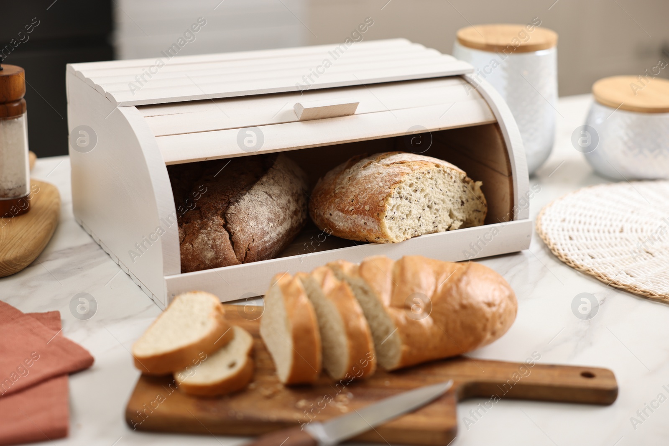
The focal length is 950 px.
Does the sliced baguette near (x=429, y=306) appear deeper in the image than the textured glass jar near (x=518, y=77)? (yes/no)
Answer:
no
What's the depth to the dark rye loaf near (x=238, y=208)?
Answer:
90.4 cm
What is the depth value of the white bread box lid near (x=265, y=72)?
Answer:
95.6 cm
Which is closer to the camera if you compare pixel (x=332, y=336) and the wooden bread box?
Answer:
pixel (x=332, y=336)
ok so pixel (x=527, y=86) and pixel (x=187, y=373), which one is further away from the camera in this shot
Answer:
pixel (x=527, y=86)
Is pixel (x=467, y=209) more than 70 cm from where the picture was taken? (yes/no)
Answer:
yes
